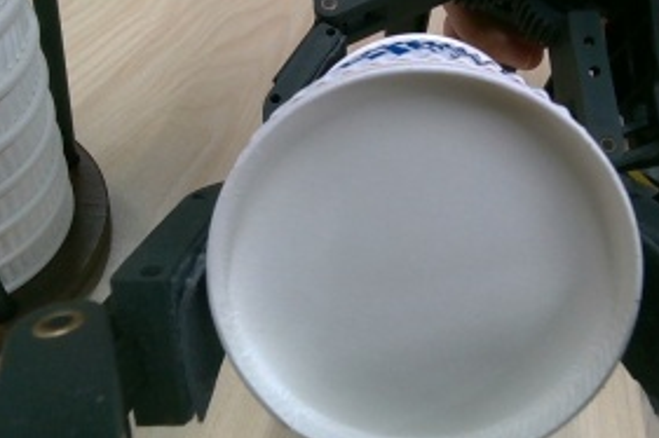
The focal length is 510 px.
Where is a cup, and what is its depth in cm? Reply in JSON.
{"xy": [425, 251], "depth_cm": 6.9}
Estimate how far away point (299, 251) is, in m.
0.069
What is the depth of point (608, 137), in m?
0.145
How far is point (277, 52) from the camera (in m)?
0.312
